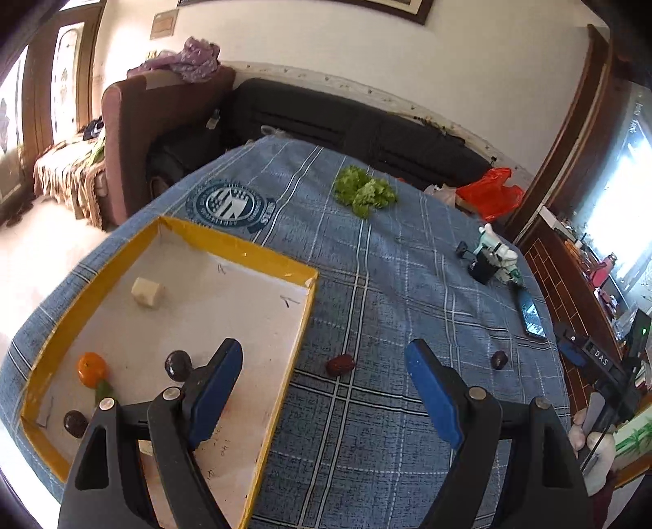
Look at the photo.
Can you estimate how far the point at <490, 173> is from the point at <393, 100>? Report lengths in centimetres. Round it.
About 80 centimetres.
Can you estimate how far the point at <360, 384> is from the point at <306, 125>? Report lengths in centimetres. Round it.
About 145 centimetres.
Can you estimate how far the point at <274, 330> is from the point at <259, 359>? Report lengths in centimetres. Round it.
About 4 centimetres.
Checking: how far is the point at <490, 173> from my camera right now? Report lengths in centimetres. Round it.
96 centimetres.
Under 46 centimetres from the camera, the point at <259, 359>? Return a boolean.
true
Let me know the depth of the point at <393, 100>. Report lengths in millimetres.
Looks like 1284 millimetres.
